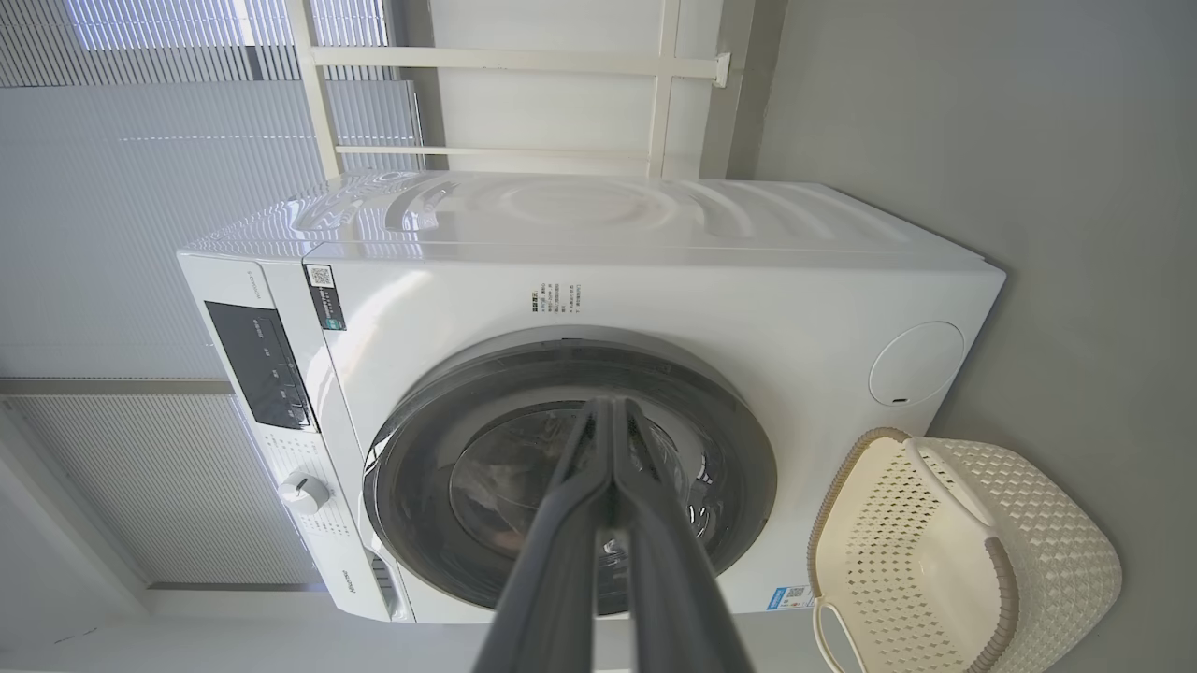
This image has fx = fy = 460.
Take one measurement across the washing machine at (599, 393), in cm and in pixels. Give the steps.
Real span ~ 74.9 cm
Edges: (242, 402), (948, 386)
Apparent span = sqrt((948 - 242)**2 + (402 - 386)**2) = 706 px
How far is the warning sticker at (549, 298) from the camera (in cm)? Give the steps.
Real span ~ 4.5 cm
Edges: (531, 298), (581, 298)
Apparent span = 581 - 531 = 50 px
Distance = focal length * real span / apparent span = 460 * 4.5 / 50 = 41.4 cm
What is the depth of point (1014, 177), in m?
0.440
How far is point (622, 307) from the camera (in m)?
0.423
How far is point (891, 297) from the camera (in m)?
0.429
